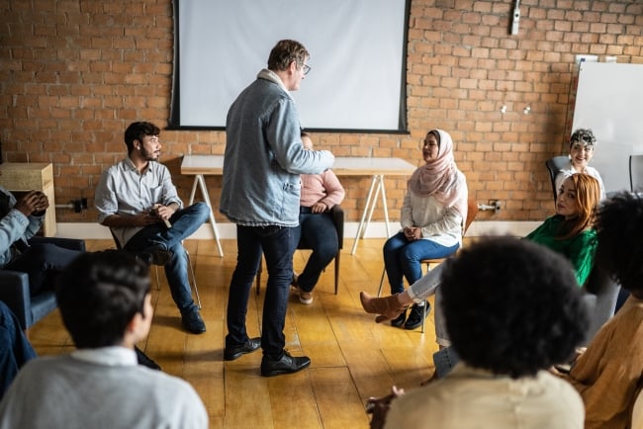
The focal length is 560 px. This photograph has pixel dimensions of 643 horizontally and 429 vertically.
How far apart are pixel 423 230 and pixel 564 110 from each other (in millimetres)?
2523

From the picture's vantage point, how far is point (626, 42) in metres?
4.94

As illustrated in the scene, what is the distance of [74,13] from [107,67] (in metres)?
0.44

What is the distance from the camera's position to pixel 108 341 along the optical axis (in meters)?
1.06

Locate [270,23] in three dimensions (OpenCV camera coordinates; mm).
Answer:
(-401, -1507, 4434)

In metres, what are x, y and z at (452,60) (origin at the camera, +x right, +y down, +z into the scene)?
(1.10, -1.29, 4.73)

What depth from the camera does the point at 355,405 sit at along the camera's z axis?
2.41 meters

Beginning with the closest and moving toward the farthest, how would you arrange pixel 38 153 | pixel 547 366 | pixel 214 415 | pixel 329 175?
pixel 547 366
pixel 214 415
pixel 329 175
pixel 38 153

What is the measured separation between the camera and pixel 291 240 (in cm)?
252

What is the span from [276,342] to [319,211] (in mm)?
1205

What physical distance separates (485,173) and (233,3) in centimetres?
257

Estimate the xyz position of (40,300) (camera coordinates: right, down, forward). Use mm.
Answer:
(-1210, 368, 2420)

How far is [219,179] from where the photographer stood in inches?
187

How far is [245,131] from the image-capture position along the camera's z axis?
2.36 m

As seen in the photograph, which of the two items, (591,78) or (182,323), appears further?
(591,78)

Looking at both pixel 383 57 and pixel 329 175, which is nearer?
pixel 329 175

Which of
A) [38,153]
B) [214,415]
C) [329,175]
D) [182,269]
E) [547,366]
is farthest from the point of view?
[38,153]

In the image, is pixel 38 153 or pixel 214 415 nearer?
pixel 214 415

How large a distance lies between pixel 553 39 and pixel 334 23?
6.26 ft

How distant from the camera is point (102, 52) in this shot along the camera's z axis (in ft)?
14.2

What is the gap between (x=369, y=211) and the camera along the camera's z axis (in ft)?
16.2

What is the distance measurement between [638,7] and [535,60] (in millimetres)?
1027

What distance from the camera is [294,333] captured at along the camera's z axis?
310 centimetres
